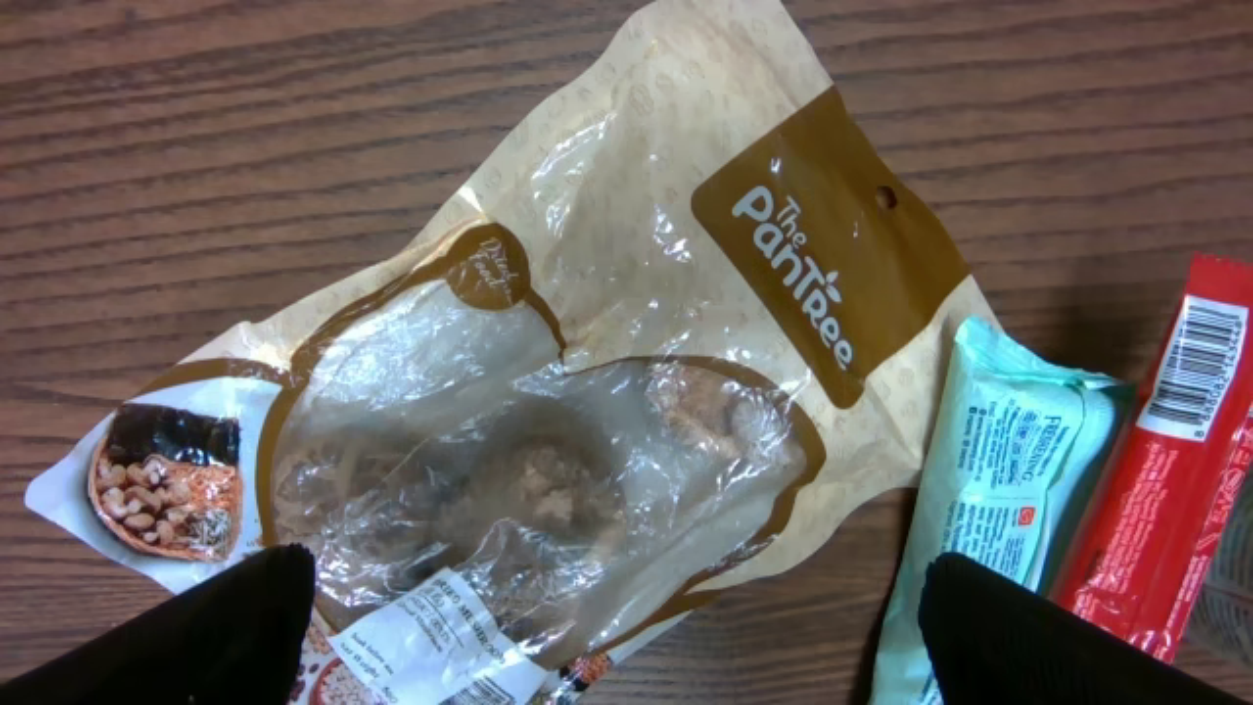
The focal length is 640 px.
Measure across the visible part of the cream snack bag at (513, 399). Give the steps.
True span ~ 13.1 cm
Edge pixels: (401, 251), (679, 618)
Span in the image = sqrt((679 - 401)**2 + (618 - 251)**2) = 460 px
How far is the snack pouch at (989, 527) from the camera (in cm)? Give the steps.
True span ~ 3.9 cm
Edge pixels: (916, 509), (1064, 546)
Span in the image = sqrt((1064 - 916)**2 + (546 - 509)**2) = 153 px
Depth = focal length * true span / span in the image = 640 * 3.9 / 153 = 16.3 cm
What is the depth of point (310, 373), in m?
0.160
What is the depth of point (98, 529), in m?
0.146
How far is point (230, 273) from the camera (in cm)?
17.8
